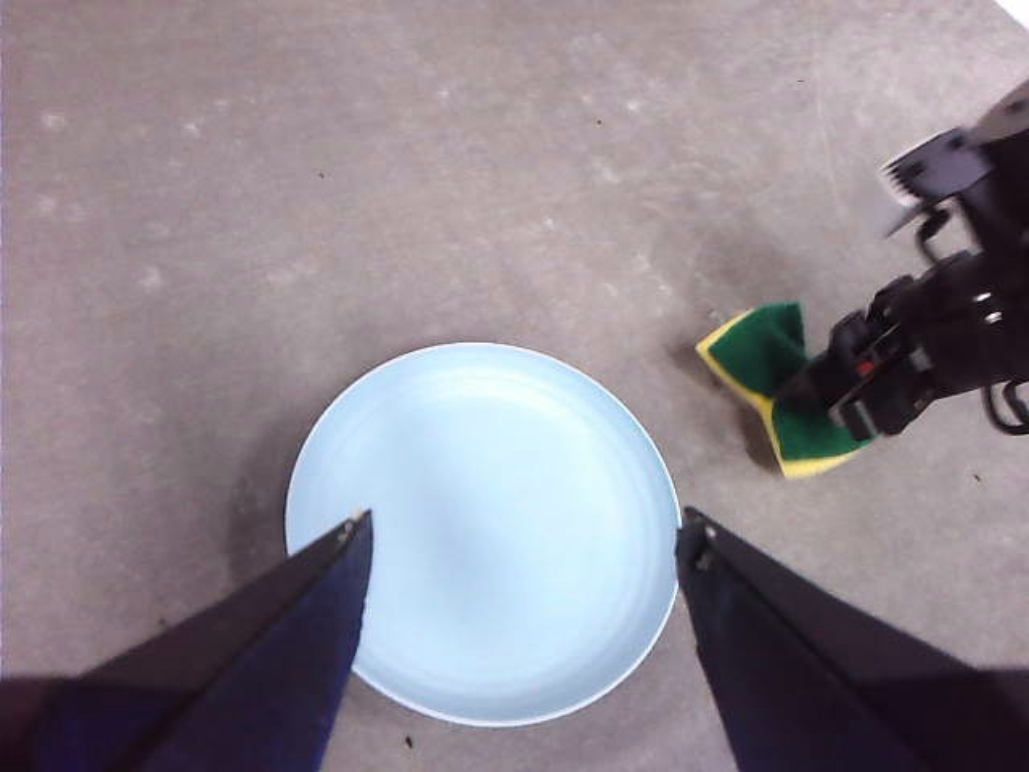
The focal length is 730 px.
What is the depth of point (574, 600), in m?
0.374
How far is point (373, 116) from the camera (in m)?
0.536
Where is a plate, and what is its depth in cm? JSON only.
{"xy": [516, 491], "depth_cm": 39.9}
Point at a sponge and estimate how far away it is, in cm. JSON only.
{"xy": [756, 353], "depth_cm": 45.0}
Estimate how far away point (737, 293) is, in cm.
52.6
